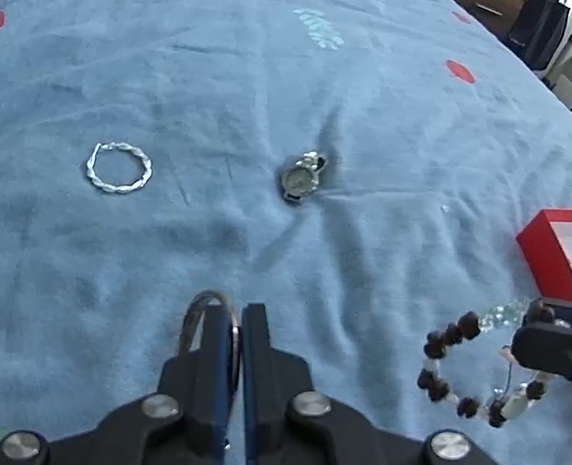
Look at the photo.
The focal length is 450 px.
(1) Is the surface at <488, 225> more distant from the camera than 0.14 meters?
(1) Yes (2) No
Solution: 1
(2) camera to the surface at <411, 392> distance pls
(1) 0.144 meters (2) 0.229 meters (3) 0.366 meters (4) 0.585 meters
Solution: 2
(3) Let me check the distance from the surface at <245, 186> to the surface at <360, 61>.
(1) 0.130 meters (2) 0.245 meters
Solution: 2
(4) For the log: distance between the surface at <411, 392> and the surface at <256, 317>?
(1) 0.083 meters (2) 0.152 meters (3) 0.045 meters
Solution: 2
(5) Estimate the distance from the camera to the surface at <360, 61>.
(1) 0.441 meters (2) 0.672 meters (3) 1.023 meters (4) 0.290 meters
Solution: 1
